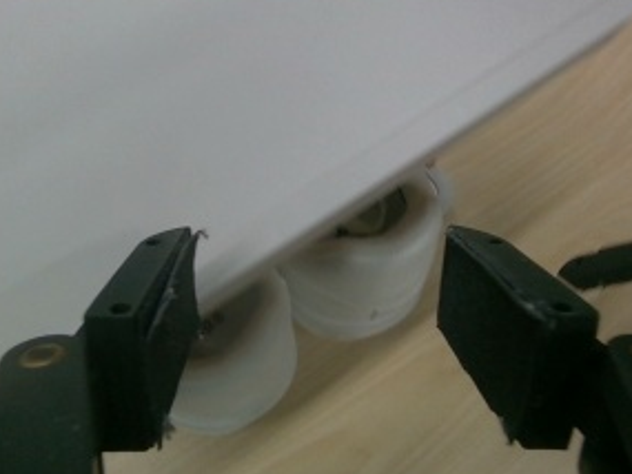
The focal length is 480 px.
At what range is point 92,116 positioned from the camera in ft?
0.43

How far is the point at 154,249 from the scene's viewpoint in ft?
0.28

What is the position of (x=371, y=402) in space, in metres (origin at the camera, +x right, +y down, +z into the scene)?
(0.030, 0.093, 0.275)

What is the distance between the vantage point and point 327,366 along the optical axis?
0.28m

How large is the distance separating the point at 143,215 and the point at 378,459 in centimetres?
20.5

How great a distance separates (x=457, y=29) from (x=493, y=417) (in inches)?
8.50

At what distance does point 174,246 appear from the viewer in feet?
0.29

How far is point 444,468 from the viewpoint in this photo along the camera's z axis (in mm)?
268

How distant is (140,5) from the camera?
145 mm

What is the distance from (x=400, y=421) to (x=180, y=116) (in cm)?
21.3

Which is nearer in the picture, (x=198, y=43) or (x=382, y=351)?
(x=198, y=43)

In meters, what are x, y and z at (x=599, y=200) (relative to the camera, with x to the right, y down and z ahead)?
(0.188, -0.024, 0.337)

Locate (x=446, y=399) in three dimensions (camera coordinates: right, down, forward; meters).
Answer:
(0.073, 0.092, 0.280)

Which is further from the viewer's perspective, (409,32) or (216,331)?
(216,331)

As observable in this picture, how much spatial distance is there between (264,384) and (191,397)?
3.4cm

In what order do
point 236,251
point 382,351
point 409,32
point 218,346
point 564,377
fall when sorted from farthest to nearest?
point 382,351
point 218,346
point 409,32
point 236,251
point 564,377

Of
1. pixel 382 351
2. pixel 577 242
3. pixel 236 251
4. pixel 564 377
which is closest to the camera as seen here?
pixel 564 377

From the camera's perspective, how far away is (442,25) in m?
0.15

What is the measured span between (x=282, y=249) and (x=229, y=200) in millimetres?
20

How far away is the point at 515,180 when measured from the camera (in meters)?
0.34

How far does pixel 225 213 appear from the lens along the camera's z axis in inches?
5.00

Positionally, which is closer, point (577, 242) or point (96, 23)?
point (96, 23)

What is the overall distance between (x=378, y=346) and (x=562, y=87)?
23.9 cm
